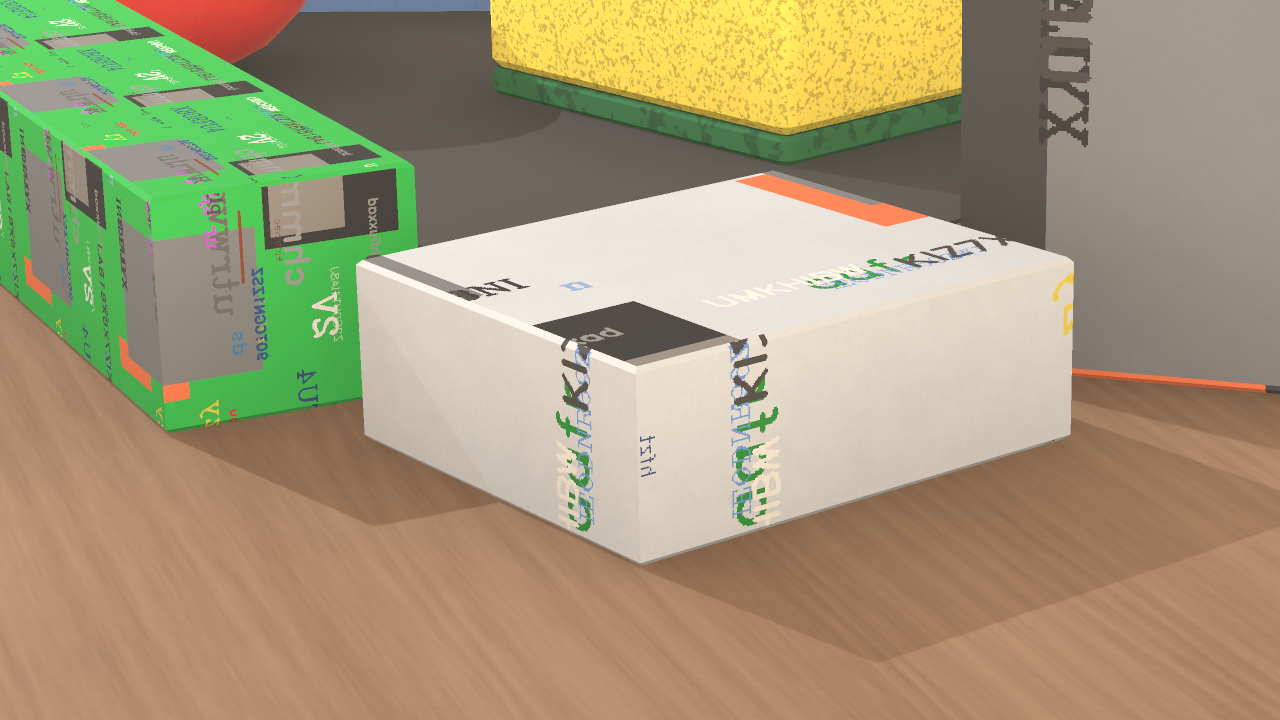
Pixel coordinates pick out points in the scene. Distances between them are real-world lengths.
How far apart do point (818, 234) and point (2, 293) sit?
164mm

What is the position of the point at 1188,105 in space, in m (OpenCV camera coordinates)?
(0.084, -0.039, 0.487)

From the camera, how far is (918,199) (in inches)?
24.13

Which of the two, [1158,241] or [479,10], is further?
[479,10]

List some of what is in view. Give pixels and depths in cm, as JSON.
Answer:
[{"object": "sponge", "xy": [740, 68], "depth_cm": 64.2}]

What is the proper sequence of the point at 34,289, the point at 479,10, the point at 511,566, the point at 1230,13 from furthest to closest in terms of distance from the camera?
the point at 479,10
the point at 34,289
the point at 1230,13
the point at 511,566

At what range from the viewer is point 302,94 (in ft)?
2.333

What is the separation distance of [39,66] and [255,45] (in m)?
0.150

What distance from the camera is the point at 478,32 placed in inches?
30.33

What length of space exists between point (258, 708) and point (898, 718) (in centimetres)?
7.9

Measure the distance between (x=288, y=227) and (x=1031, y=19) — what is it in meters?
0.120

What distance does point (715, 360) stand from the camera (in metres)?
0.434

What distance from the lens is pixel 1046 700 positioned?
39.0cm

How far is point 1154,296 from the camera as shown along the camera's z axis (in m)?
0.498

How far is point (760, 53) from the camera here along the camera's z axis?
2.089 ft

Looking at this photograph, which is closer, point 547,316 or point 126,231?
point 547,316

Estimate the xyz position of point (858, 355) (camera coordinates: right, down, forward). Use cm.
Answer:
(3.1, -0.1, 45.0)

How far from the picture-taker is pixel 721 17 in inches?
25.32
